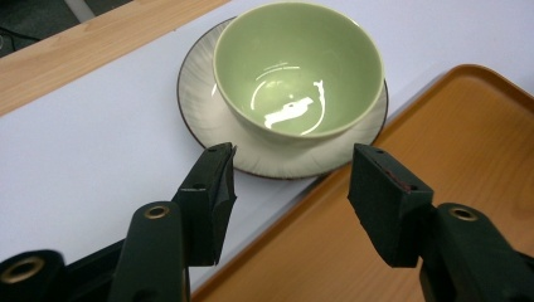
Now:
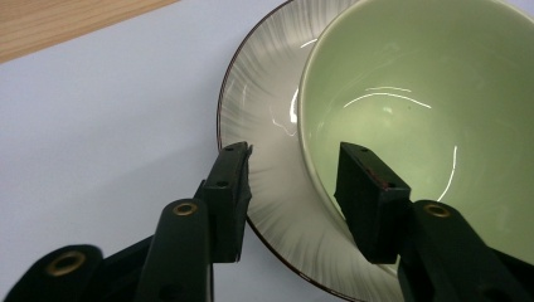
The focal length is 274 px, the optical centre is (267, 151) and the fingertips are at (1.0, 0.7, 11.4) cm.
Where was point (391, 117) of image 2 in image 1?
[288, 82]
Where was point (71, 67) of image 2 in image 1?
[74, 96]
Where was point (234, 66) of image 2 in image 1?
[183, 72]
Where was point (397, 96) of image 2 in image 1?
[281, 68]
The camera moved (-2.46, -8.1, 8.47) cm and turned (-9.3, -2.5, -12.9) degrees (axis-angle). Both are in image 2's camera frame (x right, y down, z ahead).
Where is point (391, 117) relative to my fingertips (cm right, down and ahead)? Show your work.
Match in image 1: (288, 82)
Lens distortion: small
Corrected for the turn = (288, 82) rotated by (9.3, 2.5, 12.9) degrees = (323, 40)
Disparity in y = 40 - 117 = -77 px
Pixels from centre = 40 - 151 = -111 px
Depth = (focal length * move down - pixels from centre * move ahead) / disparity = (274 * (-8.1) - (-111) * 8.47) / (-77) = (-2219.4 - (-940.17)) / (-77) = -1279.23 / (-77) = 16.6 cm
Right of the camera = (x - centre x) * depth / focal length = (391 - 267) * 16.6 / 274 = 7.5 cm
Down from the camera = (y - centre y) * depth / focal length = (117 - 151) * 16.6 / 274 = -2.1 cm
From the fingertips = (right, down, depth) - fingertips = (7.5, -2.1, 16.6) - (1.0, 0.7, 11.4) = (6.5, -2.8, 5.2) cm
Between the fingers? no
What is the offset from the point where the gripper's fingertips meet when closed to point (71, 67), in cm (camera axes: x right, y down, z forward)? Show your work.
Match in image 1: (74, 96)
Lens distortion: small
Corrected for the turn = (74, 96) rotated by (9.3, 2.5, 12.9) degrees = (103, 8)
Disparity in y = 8 - 67 = -59 px
Pixels from centre = 8 - 151 = -143 px
Depth = (focal length * move down - pixels from centre * move ahead) / disparity = (274 * (-8.1) - (-143) * 8.47) / (-59) = (-2219.4 - (-1211.21)) / (-59) = -1008.19 / (-59) = 17.1 cm
Right of the camera ≈ -12.4 cm
Down from the camera ≈ -5.3 cm
From the fingertips = (right, down, depth) - fingertips = (-12.4, -5.3, 17.1) - (1.0, 0.7, 11.4) = (-13.4, -6.0, 5.7) cm
Between the fingers? no
